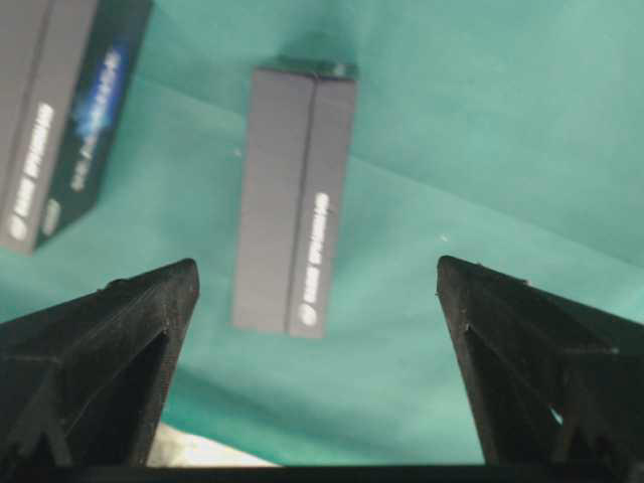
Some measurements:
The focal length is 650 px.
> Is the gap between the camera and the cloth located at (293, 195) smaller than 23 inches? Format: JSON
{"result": true}
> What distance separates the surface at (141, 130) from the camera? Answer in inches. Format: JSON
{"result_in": 16.5}
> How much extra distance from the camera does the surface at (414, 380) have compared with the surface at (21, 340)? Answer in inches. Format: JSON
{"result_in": 14.6}
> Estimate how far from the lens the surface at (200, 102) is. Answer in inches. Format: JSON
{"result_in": 16.2}
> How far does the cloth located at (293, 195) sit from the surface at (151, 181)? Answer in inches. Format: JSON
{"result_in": 5.4}
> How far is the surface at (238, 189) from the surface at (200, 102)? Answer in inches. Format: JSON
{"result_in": 2.4}
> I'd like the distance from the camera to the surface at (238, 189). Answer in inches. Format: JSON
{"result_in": 16.9}
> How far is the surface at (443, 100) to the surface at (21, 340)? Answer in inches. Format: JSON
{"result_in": 13.6}
